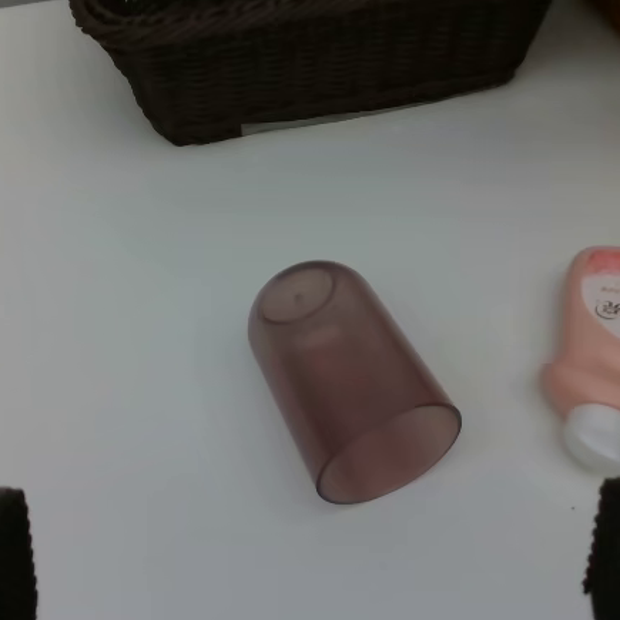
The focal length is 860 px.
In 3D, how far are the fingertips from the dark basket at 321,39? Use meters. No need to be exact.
0.37 meters.
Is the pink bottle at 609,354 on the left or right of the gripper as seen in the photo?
Right.
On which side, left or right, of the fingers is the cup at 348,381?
Right.
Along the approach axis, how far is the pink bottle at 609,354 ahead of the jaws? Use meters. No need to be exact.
0.22 meters.
